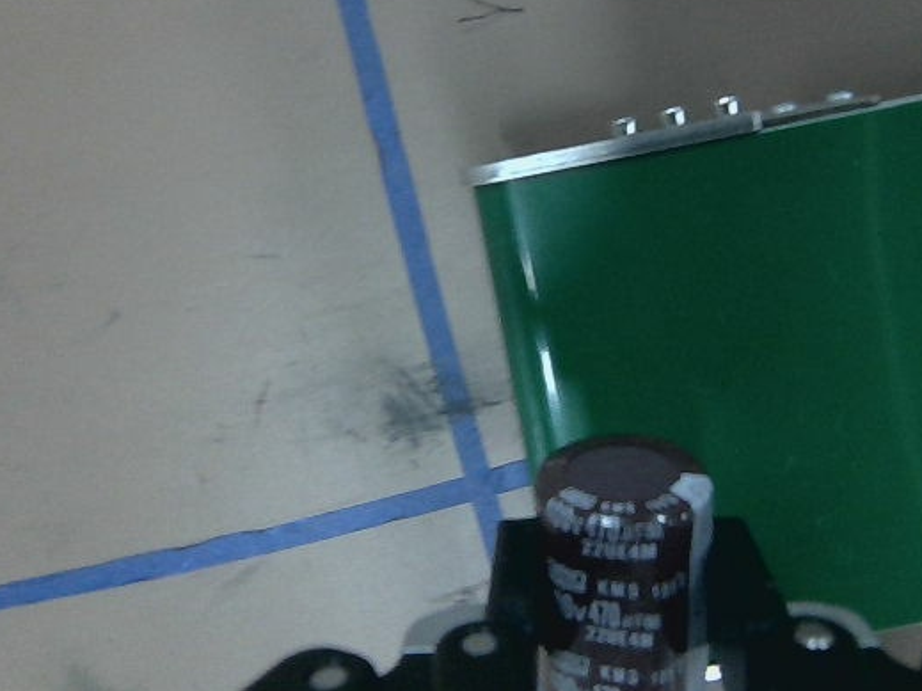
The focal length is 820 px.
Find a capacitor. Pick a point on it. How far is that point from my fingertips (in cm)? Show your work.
Where the fingertips would meet: pixel (619, 569), depth ≈ 16.0 cm
Capacitor: pixel (624, 503), depth ≈ 13.4 cm
Forward = object depth - fingertip depth = 13.4 - 16.0 = -2.6 cm
Right of the fingertips ≈ -0.1 cm
Down from the fingertips ≈ -2.1 cm
Total distance = sqrt(forward^2 + right^2 + down^2) = sqrt((-2.6)^2 + (-0.1)^2 + (-2.1)^2) = 3.3 cm
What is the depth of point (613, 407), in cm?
23.6
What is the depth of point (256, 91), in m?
0.29
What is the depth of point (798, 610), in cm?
13.1
